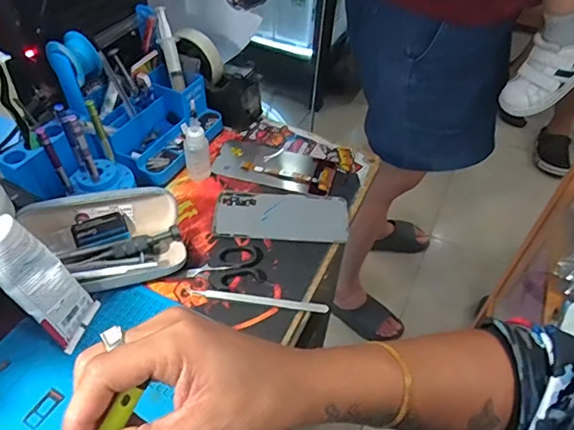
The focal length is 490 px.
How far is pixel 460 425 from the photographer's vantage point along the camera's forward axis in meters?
0.332

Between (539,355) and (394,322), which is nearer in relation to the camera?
(539,355)

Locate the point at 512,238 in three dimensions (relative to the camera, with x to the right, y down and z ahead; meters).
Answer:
(0.746, 0.077, 1.629)

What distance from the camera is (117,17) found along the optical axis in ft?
2.025

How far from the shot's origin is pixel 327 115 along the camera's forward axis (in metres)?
2.081

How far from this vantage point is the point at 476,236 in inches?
65.19

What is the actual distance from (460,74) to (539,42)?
0.385 feet

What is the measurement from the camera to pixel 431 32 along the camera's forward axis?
69.6cm

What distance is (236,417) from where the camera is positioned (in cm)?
24.6

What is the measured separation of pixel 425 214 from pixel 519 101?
0.932 metres

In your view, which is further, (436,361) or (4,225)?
(4,225)

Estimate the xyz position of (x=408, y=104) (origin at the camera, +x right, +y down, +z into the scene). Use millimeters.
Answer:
(192, -175, 775)

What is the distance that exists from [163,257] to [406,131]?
464 mm

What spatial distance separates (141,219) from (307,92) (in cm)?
157.9

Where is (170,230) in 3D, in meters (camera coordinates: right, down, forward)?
(-0.128, 0.017, 0.539)

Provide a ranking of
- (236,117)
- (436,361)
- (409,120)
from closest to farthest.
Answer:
(436,361), (236,117), (409,120)

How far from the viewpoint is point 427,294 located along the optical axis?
4.434 ft

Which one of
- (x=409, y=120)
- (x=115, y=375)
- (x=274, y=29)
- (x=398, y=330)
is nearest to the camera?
(x=115, y=375)

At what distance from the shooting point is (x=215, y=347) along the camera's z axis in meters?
0.250

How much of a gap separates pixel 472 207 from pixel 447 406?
142.5 cm

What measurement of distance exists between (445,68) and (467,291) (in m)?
0.786

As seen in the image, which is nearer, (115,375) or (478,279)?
(115,375)

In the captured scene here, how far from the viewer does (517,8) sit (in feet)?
2.371
